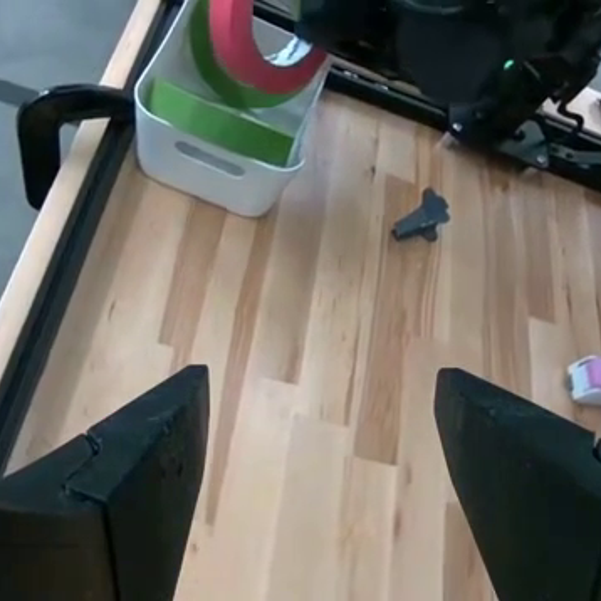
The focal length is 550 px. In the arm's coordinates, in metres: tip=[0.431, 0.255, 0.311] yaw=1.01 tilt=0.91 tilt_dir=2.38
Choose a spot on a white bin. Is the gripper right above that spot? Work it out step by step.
White bin: at (240, 183)
Where the gripper would land: (190, 561)
Error right in the picture ≈ 0.010 m
Error up in the picture ≈ 0.280 m
Picture right, in the arm's axes = (cos(yaw), sin(yaw)) = (cos(1.01), sin(1.01)) = (0.532, 0.847)
Picture up, in the arm's axes = (-sin(yaw), cos(yaw)) = (-0.847, 0.532)
Move = error right × picture right + error up × picture up = 0.010 × (0.532, 0.847) + 0.280 × (-0.847, 0.532) = (-0.232, 0.157) m
Target = tip + move = (0.431, 0.255) + (-0.232, 0.157) = (0.199, 0.412) m
Distance to move = √((-0.232)² + 0.157²) = 0.280 m
Lined up (within 0.02 m)? 0.280 ≥ 0.02, so no
